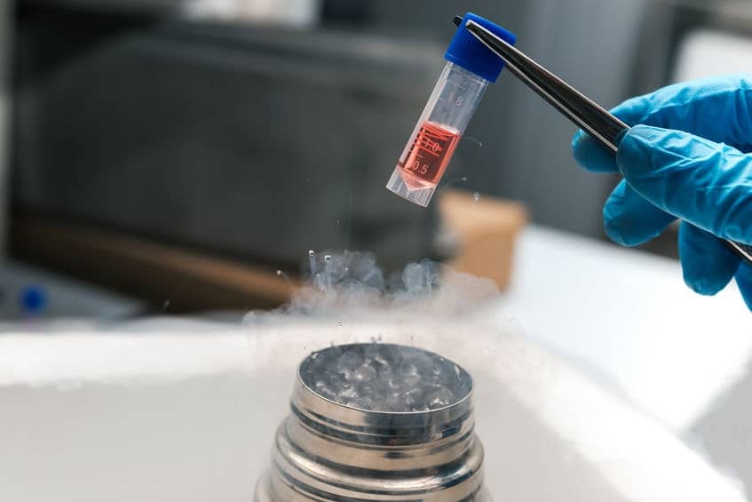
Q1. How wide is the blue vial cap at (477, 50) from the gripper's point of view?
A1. 0.014m

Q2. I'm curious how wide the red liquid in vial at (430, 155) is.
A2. 0.010m

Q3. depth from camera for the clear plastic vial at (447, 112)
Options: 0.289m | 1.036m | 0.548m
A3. 0.289m

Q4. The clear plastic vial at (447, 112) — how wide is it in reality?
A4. 0.011m

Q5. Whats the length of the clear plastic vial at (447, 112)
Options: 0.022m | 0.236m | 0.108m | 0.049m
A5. 0.049m

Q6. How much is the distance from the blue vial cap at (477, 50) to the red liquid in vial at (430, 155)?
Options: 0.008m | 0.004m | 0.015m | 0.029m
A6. 0.029m

